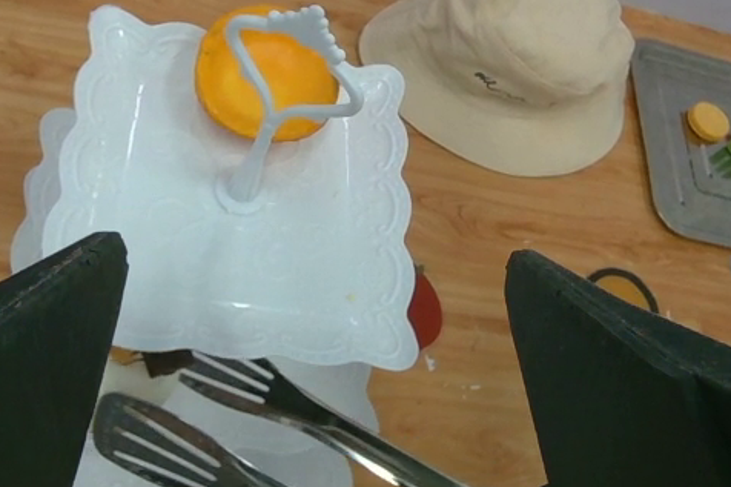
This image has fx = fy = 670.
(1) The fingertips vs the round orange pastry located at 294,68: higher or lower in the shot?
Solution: lower
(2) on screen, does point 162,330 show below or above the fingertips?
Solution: below
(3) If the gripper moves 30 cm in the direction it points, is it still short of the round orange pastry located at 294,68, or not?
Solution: no
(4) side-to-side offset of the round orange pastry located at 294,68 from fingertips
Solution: left 1.2 cm
